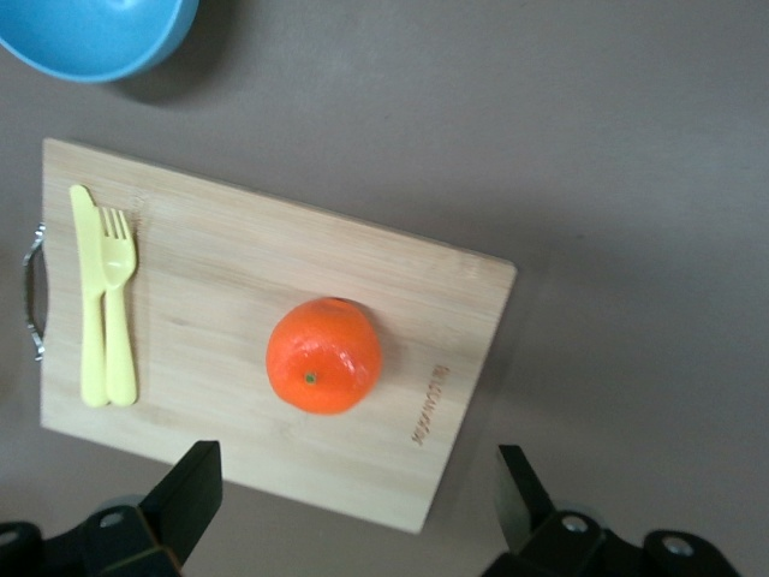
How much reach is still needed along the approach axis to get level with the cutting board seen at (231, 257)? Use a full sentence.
Along the tool axis, the cutting board seen at (231, 257) sits beyond the tool tip by 0.169 meters.

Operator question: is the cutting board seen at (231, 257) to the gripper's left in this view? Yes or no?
Yes.

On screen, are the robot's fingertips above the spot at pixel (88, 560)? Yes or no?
Yes.

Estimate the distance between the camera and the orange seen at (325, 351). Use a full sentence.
Measured from the camera, the orange seen at (325, 351) is 0.285 meters away.

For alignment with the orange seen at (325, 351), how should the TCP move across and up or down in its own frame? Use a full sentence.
Depth aside, aligning with the orange seen at (325, 351) needs a move of 0.028 meters left and 0.016 meters up.

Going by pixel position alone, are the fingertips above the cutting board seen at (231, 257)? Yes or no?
No.

